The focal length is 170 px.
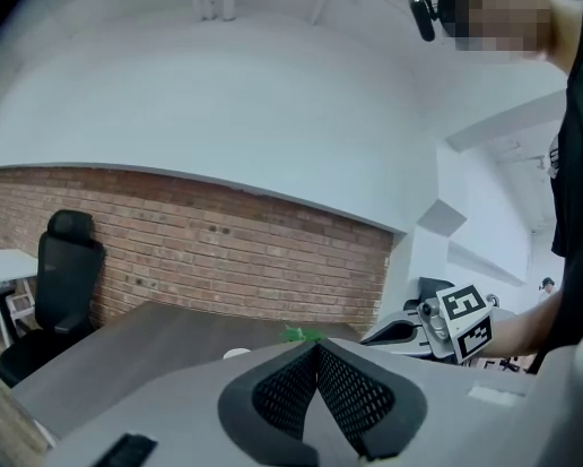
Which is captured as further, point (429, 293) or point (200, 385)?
point (429, 293)

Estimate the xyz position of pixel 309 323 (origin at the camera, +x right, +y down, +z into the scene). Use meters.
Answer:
(0.091, 0.521, 0.898)

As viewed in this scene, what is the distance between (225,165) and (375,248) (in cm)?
100.2

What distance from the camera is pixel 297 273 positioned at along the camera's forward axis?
3.081ft

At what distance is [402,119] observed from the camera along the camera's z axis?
101.0cm

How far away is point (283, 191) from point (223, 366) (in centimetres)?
79.7

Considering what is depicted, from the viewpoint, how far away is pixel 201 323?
2.266 feet

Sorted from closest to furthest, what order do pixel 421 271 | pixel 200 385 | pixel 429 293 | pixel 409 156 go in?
pixel 200 385, pixel 429 293, pixel 421 271, pixel 409 156

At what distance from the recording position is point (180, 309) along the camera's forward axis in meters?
0.776

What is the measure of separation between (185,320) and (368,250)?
110.3cm

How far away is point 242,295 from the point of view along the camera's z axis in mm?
872

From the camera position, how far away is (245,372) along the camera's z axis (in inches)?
2.45

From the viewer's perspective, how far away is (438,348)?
13.8cm

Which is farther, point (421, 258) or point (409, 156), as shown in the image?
point (409, 156)

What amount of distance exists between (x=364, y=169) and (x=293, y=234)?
1.855 ft

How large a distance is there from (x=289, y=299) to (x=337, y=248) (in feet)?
1.347

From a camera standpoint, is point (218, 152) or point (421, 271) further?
point (421, 271)

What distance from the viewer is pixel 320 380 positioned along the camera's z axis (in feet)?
0.277

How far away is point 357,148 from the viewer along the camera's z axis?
917 millimetres

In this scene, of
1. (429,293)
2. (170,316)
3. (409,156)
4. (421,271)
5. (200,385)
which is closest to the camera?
(200,385)

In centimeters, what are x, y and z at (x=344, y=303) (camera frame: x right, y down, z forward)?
(32.4, 44.1, 97.8)

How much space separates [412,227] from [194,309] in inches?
53.65

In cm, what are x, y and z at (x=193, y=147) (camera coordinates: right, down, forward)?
(-47.1, -41.2, 74.4)
